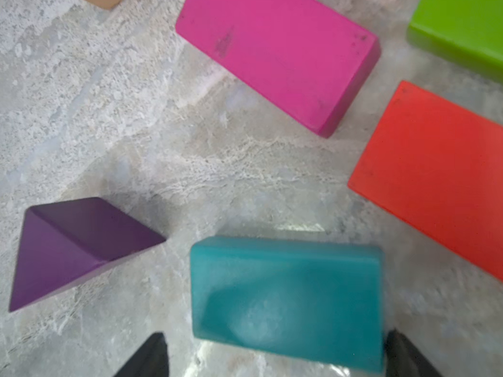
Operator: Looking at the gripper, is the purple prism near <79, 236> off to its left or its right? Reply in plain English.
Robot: To bring the tool in line with the purple prism near <79, 236>, nudge it left.
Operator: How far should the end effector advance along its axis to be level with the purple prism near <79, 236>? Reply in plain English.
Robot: The remaining forward travel before the fingers are even with the purple prism near <79, 236> is 2.5 cm.
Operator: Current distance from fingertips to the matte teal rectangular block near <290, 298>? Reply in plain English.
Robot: Right now, the matte teal rectangular block near <290, 298> is 1.5 cm from the gripper tips.
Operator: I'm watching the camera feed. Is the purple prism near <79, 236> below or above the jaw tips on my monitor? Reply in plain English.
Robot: In the camera image, the purple prism near <79, 236> is above the jaw tips.
